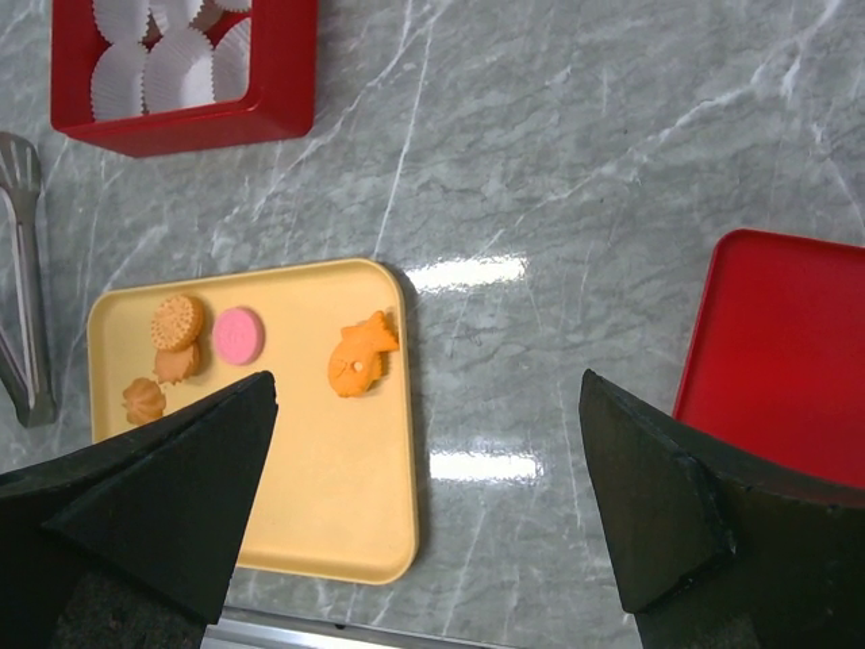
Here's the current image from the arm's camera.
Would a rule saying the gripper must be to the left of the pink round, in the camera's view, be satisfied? No
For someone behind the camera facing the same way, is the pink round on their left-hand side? Yes
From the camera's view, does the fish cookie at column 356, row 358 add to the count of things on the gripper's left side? Yes
